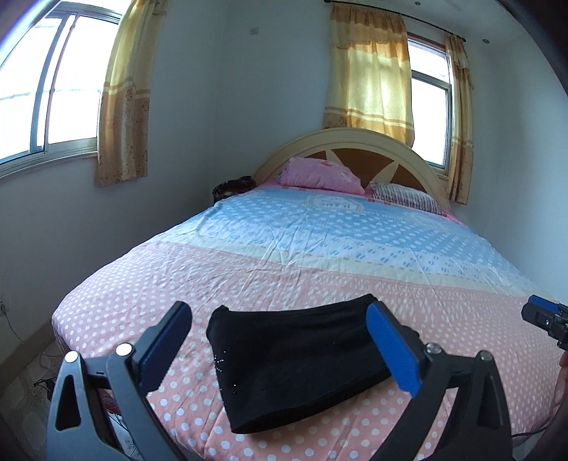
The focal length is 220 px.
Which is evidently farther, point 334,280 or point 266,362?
point 334,280

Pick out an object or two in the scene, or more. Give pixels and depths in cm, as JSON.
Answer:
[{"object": "bed", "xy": [319, 262], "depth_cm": 53.8}]

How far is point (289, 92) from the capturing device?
5.541 ft

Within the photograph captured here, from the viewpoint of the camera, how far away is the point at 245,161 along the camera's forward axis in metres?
2.032

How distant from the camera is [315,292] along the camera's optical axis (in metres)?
0.427

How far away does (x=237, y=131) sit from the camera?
6.356 feet

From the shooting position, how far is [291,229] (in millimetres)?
727

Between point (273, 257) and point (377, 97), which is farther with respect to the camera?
point (377, 97)

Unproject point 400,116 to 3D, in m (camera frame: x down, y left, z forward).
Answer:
(-1.147, -1.116, 1.504)

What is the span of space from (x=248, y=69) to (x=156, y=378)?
7.903 feet

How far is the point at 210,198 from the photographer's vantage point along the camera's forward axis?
2191 millimetres

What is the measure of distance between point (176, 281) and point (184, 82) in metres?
1.782

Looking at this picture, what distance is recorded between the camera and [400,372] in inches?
2.56

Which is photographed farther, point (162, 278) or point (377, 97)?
point (377, 97)

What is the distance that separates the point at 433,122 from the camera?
4.893 feet

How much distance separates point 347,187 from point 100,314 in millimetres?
1514

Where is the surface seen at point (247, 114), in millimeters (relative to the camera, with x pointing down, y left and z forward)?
(-1258, 289, 1851)

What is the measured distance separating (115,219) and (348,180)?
1581mm
